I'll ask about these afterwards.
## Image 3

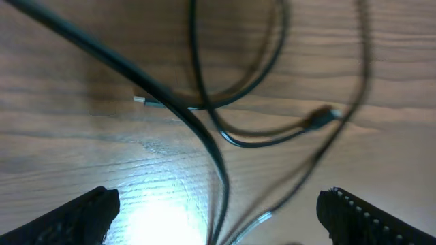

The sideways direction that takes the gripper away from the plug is left.
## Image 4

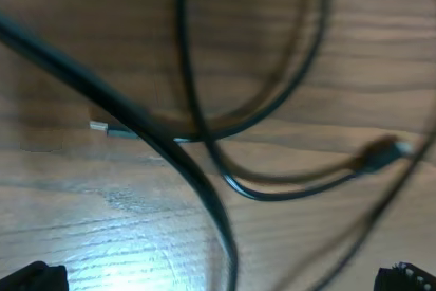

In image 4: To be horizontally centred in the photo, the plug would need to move left.
